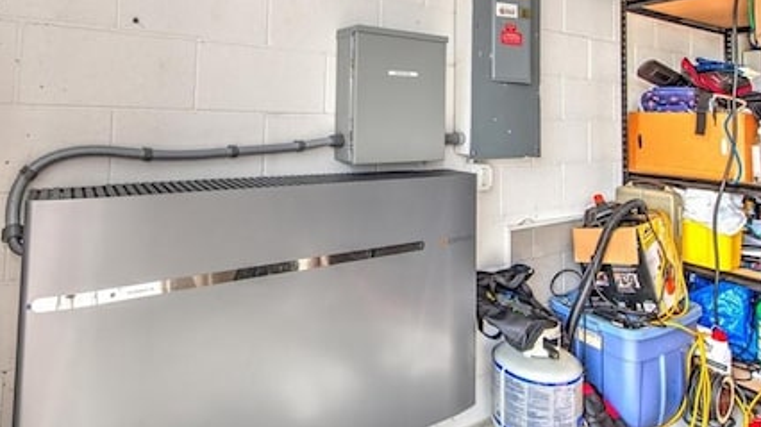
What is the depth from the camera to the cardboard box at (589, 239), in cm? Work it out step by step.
Edges: (571, 246), (639, 246)
True size parallel to the image plane ≈ 29.6 cm
Apparent size = 639 − 571 = 68 px
Focal length ≈ 480 px
Depth = focal length × true size / apparent size = 480 × 29.6 / 68 = 208.9 cm
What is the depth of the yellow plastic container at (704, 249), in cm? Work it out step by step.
Edges: (682, 240), (742, 254)
True size parallel to the image plane ≈ 29.1 cm
Apparent size = √((742 − 682)² + (254 − 240)²) = 62 px
Depth = focal length × true size / apparent size = 480 × 29.1 / 62 = 225.3 cm
